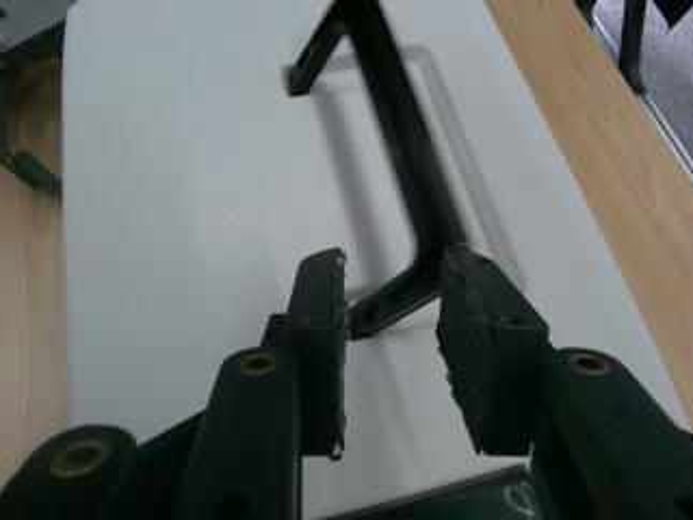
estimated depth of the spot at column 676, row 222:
14.6 inches
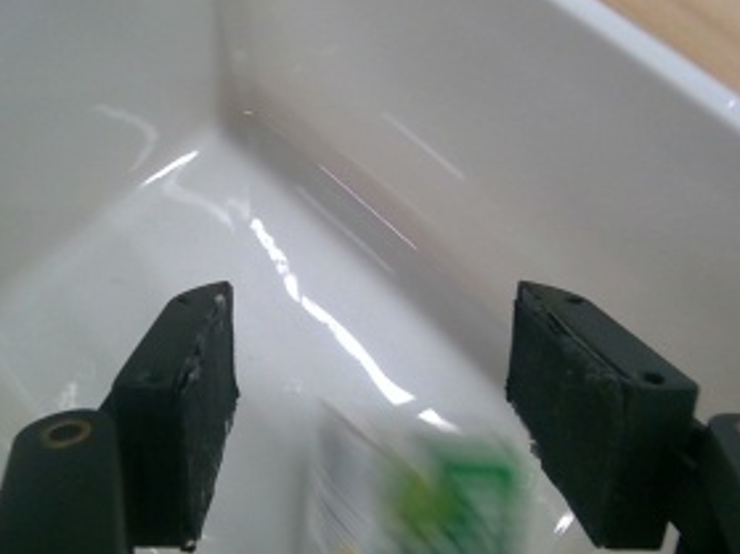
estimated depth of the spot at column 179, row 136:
9.5 inches
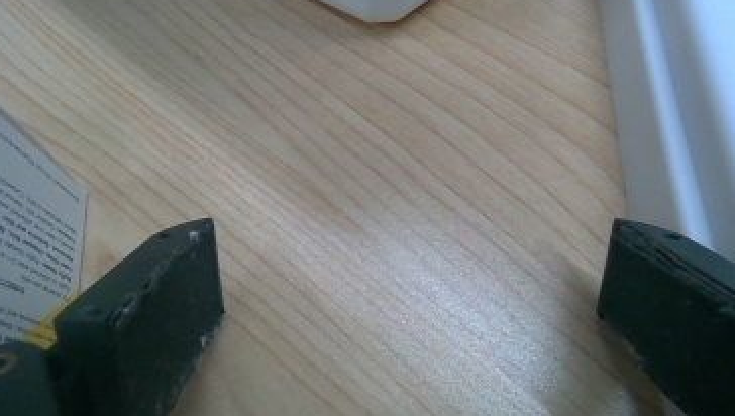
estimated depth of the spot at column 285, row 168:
4.7 inches
